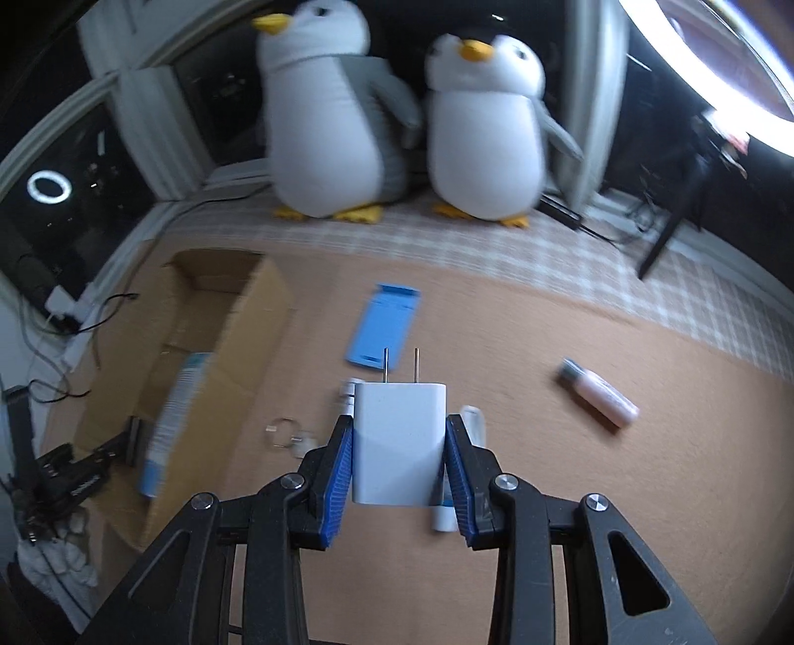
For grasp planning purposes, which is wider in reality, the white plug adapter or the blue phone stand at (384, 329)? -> the blue phone stand
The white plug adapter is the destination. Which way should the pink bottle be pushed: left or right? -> left
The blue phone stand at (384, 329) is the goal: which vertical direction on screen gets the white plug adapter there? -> up
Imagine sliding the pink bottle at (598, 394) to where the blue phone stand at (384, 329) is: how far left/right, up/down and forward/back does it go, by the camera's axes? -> left 15.1 cm; up 4.7 cm; forward 6.4 cm
